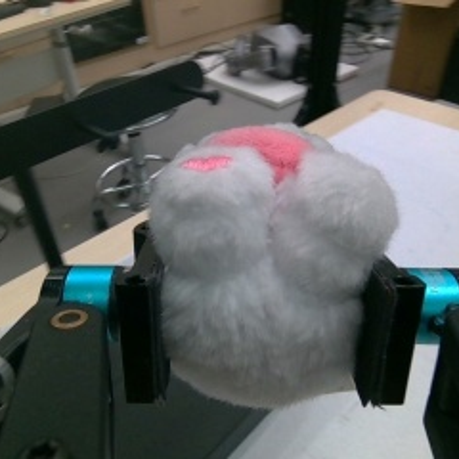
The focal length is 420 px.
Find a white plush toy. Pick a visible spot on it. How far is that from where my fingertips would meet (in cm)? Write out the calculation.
Where the fingertips would meet: pixel (245, 256), depth ≈ 11.4 cm
White plush toy: pixel (276, 218), depth ≈ 7.3 cm
Forward = object depth − fingertip depth = 7.3 − 11.4 = -4.1 cm
Right of the fingertips ≈ 0.2 cm
Down from the fingertips ≈ -0.9 cm
Distance = √(forward² + right² + down²) = √((-4.1)² + 0.2² + (-0.9)²) = 4.2 cm
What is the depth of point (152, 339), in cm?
7.4
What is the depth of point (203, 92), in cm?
24.6
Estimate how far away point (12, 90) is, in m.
1.701
